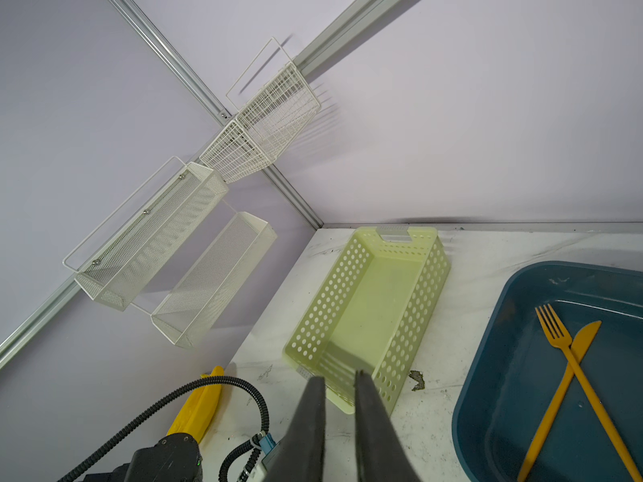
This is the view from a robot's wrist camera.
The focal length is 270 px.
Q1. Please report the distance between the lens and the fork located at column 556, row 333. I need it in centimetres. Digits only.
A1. 31.4

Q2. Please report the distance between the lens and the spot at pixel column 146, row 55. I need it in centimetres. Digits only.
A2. 66.2

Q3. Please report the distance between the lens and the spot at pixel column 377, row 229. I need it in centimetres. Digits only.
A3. 55.1

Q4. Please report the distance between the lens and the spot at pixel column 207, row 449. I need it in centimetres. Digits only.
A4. 61.3

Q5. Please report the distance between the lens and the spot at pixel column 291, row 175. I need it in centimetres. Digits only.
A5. 83.6

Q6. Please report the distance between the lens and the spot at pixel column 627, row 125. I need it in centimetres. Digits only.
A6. 28.1

